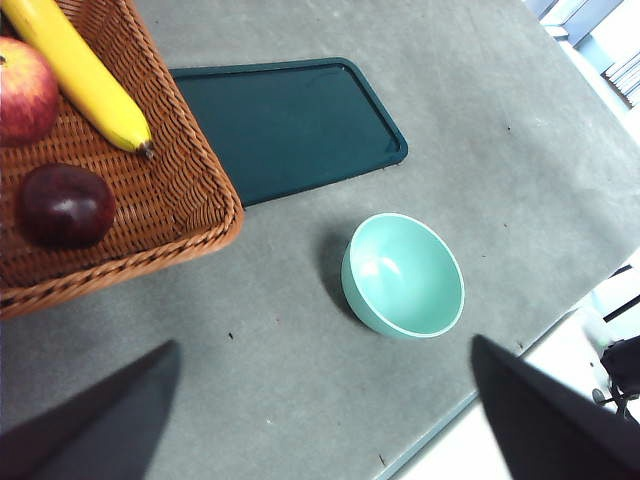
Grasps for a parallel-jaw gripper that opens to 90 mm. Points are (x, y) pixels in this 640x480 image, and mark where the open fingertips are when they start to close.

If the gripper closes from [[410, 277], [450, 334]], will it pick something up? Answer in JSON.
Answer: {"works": true}

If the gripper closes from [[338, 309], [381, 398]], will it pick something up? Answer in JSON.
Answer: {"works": false, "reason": "finger_hits_object"}

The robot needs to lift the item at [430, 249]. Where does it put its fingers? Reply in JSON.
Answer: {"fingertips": [[394, 287], [436, 366]]}

